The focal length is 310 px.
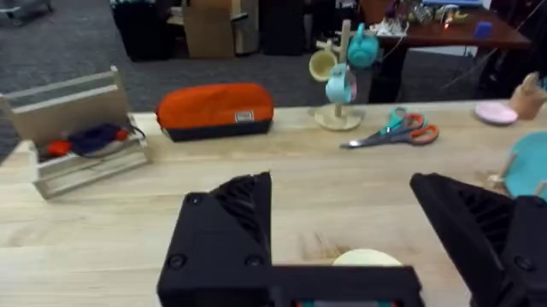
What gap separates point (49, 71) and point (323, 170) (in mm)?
3463

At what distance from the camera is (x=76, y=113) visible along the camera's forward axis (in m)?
0.569

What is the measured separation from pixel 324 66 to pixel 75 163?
0.496 m

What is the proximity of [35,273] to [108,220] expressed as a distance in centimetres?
11.1

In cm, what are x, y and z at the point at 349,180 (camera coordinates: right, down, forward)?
(13.8, 4.2, 55.1)

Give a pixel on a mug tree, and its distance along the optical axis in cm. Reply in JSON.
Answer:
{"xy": [339, 81], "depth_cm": 59.3}

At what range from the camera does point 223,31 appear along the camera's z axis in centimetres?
303.1

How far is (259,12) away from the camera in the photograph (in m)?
3.193

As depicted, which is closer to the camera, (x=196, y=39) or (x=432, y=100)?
(x=432, y=100)

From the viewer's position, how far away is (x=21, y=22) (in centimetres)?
424.3

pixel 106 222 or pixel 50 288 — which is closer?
pixel 50 288

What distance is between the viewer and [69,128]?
582mm

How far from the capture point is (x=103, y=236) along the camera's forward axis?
469 millimetres

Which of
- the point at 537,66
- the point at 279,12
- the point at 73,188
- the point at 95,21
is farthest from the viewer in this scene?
the point at 95,21

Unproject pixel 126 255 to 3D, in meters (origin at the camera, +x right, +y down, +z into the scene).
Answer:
(-0.205, 0.141, 0.444)

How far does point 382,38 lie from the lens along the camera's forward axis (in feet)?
4.607

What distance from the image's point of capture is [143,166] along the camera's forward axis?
0.588 metres

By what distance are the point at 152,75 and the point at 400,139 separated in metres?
2.772
